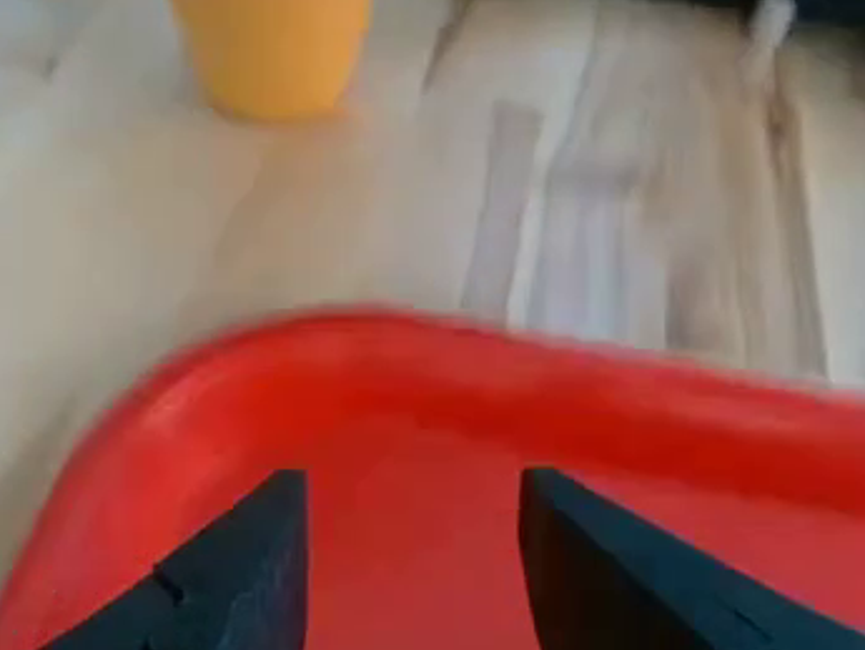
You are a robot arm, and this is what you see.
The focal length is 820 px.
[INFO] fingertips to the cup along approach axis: 0.164 metres.
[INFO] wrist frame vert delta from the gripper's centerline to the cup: Up: 0.071 metres.
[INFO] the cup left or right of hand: Left.
